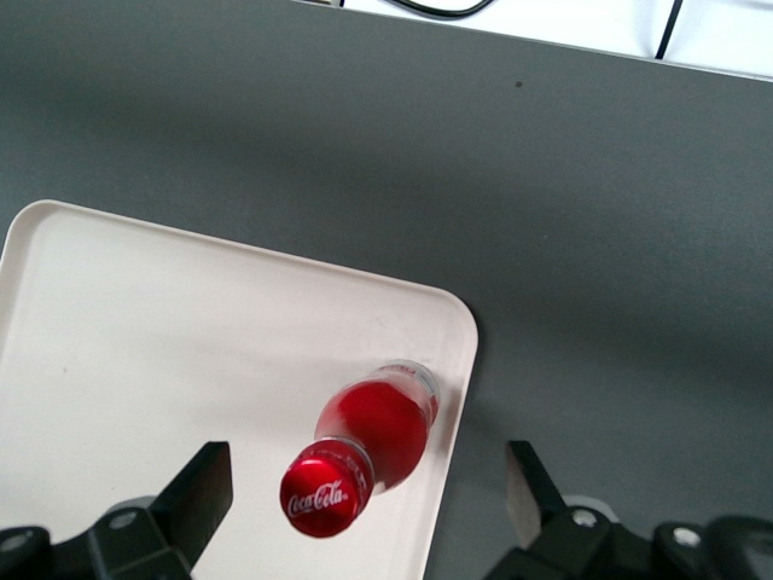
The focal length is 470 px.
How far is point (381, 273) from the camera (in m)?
0.335
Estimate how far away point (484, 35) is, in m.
0.335
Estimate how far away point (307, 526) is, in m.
0.150
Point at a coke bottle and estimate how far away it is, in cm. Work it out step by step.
Position in the image: (371, 431)
Edge pixels: (322, 409), (397, 484)
Size in pixels = √((397 - 322)² + (484 - 409)²) = 106 px
Real size ≈ 4.8 cm
Depth = focal length × real size / size in pixels = 470 × 4.8 / 106 = 21.3 cm
